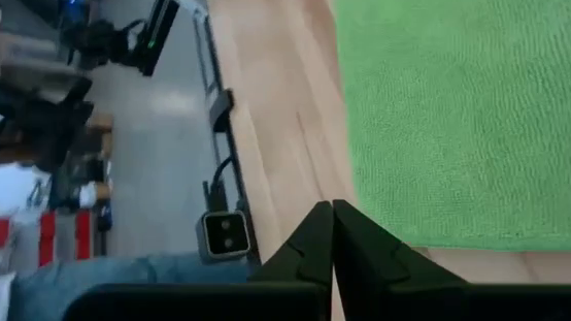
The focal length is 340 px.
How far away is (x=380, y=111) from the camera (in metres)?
0.221

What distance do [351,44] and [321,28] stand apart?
0.139 ft

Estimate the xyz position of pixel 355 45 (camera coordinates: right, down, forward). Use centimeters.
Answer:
(5.1, -8.4, 24.3)

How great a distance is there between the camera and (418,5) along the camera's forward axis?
0.655 feet

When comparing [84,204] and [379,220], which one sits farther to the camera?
[84,204]

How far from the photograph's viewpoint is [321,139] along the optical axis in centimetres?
27.0

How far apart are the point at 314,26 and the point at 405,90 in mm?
114

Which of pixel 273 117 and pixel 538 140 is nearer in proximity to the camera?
pixel 538 140

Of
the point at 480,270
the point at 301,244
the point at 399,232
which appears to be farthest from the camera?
the point at 399,232

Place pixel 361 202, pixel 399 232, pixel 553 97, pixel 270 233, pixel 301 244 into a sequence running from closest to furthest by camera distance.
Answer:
pixel 301 244, pixel 553 97, pixel 399 232, pixel 361 202, pixel 270 233

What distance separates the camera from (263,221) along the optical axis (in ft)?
1.105

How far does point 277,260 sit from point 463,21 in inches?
6.94

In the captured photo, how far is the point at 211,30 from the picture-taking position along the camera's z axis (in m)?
0.461

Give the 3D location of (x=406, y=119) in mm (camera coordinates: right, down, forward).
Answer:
(76, -26, 205)

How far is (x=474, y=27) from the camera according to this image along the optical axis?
17.2cm

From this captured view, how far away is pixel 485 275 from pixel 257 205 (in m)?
0.224

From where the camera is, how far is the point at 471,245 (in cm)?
17.1

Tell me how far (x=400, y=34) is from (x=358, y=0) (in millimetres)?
52

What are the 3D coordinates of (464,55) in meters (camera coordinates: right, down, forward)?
(0.097, -0.057, 0.176)

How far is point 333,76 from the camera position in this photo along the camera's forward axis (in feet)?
0.854

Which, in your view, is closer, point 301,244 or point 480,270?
point 301,244

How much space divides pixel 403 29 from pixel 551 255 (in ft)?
0.486

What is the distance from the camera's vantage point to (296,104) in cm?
29.8
